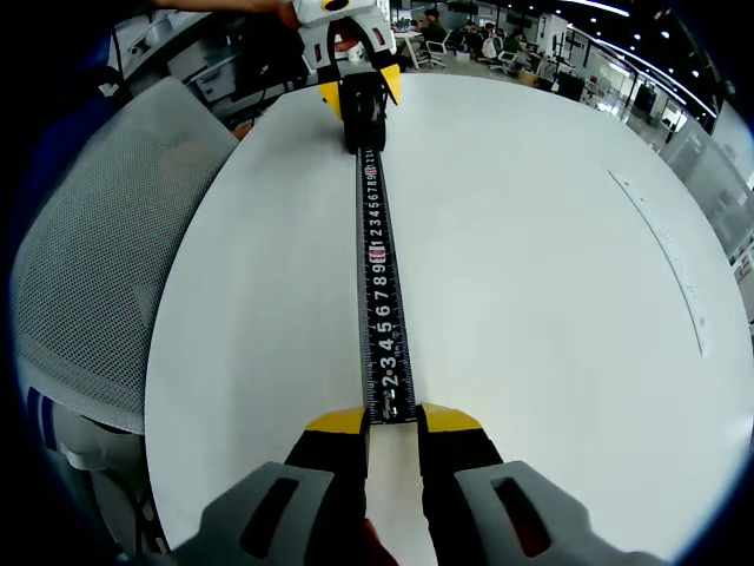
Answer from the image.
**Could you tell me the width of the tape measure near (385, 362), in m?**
0.024 m

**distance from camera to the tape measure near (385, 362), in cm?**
12.4 cm

